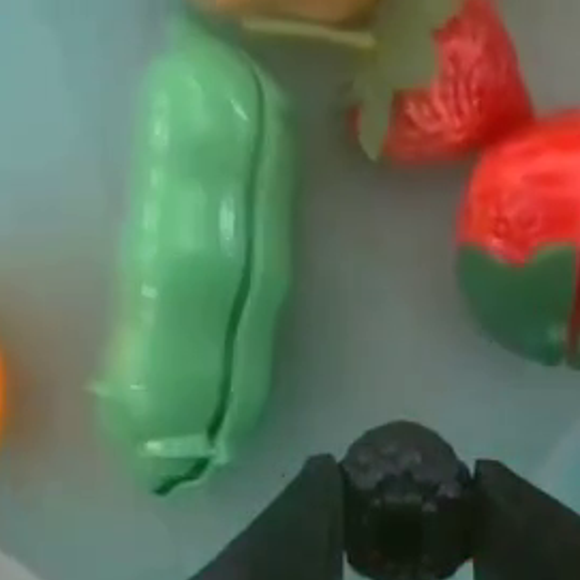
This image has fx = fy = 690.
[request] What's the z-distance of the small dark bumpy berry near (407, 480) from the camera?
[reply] 3.8 in
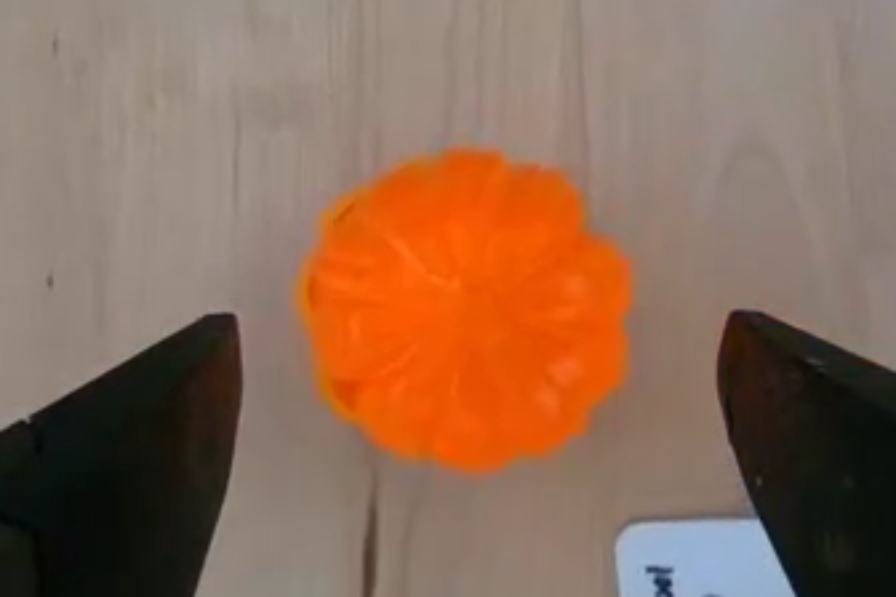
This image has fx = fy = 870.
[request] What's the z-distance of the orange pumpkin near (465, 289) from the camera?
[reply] 5.0 in
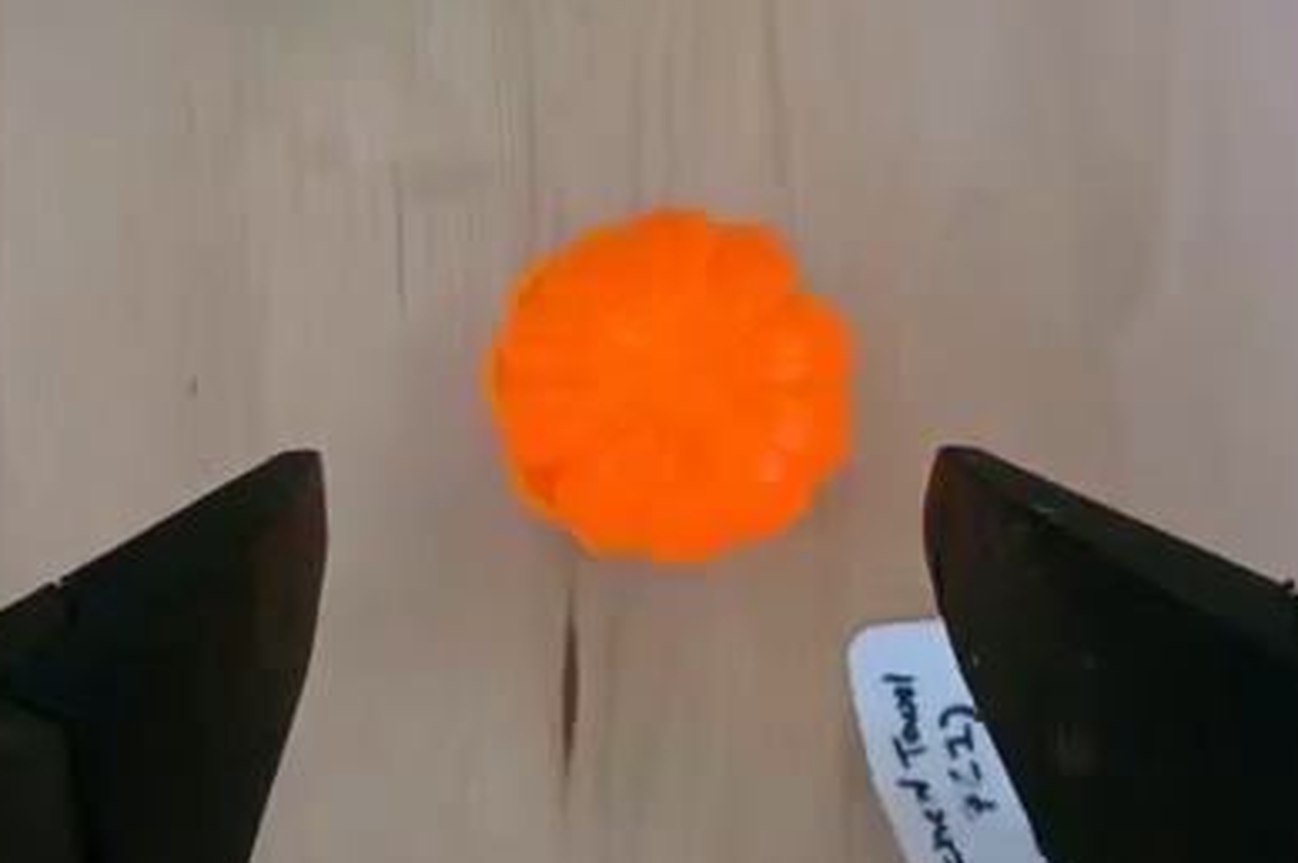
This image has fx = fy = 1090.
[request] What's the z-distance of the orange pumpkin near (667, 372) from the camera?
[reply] 5.9 in
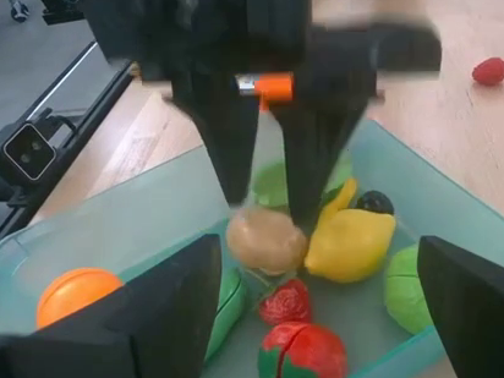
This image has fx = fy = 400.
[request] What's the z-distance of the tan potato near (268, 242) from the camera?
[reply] 9.7 in
